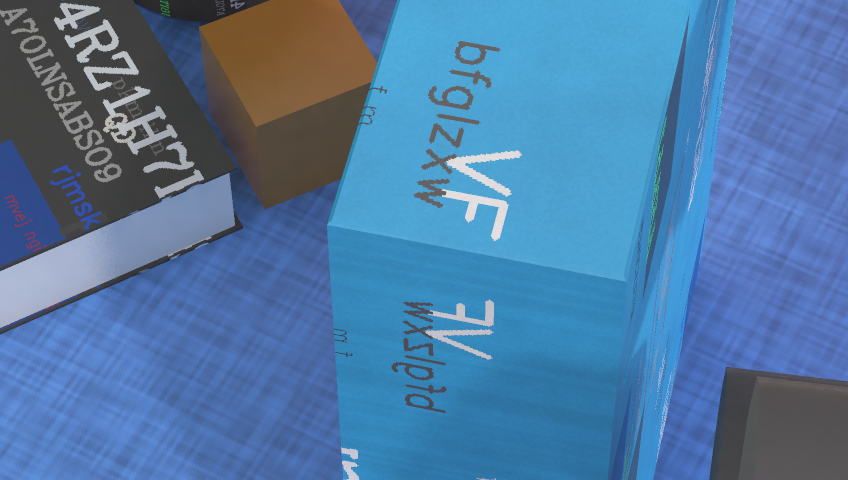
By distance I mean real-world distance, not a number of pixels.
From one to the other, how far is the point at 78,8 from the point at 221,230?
0.275 ft

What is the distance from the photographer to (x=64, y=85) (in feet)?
2.734

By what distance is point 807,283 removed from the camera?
0.828 metres

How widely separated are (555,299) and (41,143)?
35.0 centimetres

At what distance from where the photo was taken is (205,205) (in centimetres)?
82.5

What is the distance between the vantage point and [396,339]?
1.728 ft

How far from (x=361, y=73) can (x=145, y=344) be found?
104mm

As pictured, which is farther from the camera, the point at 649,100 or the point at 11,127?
the point at 11,127

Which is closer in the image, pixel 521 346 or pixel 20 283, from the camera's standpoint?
pixel 521 346

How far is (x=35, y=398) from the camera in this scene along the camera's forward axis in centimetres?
80.7

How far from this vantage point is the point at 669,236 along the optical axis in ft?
2.021

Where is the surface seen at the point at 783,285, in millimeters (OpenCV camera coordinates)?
(109, 14, 828)

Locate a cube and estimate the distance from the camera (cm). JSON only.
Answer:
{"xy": [287, 92], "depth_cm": 81.7}

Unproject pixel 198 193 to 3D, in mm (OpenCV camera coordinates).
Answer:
(-68, -14, 818)

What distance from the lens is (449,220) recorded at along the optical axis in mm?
499

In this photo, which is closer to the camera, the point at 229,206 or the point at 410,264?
the point at 410,264

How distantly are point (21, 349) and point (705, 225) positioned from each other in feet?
0.698

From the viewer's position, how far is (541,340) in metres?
0.515
